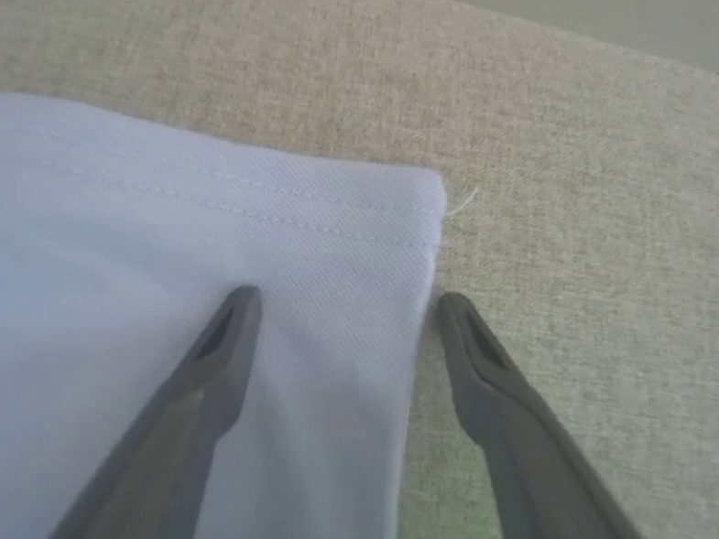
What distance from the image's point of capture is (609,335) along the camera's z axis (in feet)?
0.38

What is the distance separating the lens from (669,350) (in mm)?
122

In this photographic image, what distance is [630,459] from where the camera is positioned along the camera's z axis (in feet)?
0.38

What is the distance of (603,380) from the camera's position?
0.387 feet

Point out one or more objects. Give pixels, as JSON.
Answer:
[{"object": "garment", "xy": [375, 216]}]

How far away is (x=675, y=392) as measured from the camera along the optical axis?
0.12m

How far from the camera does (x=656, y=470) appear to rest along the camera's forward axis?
0.386 feet

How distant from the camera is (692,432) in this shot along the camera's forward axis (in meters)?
0.12
